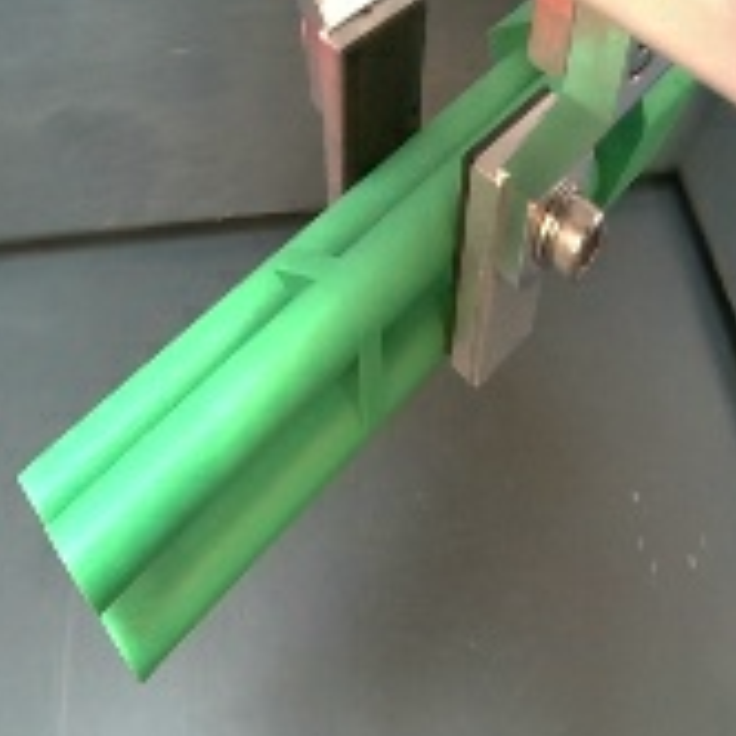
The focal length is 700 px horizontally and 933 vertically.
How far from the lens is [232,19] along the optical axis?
0.910ft

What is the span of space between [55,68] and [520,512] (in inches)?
8.60

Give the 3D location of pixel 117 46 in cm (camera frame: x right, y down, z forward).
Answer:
(-9.8, -9.4, 27.6)

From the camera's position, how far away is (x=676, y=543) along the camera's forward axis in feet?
0.768

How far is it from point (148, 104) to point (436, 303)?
18.7cm

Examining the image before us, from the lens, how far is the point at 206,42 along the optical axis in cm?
27.8

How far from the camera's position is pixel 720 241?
0.277 m

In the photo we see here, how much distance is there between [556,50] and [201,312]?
185mm

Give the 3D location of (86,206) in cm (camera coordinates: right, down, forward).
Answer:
(-11.4, -4.9, 28.6)

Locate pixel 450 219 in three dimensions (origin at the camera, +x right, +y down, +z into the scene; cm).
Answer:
(1.5, -2.0, 12.9)

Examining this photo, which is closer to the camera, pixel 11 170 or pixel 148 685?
pixel 148 685

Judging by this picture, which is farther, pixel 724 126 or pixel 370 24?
pixel 724 126

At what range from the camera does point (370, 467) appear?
0.812 ft

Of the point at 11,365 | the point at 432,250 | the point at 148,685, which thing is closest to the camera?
the point at 432,250

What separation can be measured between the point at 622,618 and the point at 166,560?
0.545 ft

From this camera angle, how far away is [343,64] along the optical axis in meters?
0.132

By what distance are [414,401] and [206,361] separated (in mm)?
150

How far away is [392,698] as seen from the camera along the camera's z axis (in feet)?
0.694

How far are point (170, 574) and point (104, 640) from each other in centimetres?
12.9

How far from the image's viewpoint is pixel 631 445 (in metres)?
0.251

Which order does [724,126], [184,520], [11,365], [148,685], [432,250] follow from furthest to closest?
1. [724,126]
2. [11,365]
3. [148,685]
4. [432,250]
5. [184,520]

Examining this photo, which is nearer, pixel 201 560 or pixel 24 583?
pixel 201 560

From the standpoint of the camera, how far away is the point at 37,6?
272 millimetres
